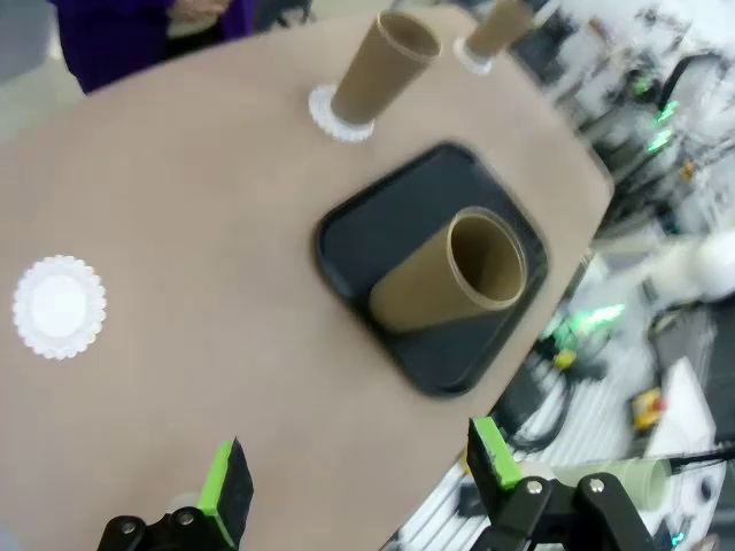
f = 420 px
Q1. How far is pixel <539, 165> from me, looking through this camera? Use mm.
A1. Maybe 729 millimeters.

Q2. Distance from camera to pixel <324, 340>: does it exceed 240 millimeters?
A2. yes

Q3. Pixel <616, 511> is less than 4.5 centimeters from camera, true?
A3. no

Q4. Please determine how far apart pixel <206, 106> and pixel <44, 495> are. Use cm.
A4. Around 43.9 centimeters.

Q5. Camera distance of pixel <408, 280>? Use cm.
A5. 36.7 centimeters.

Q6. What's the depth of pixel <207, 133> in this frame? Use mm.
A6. Depth: 423 millimeters.

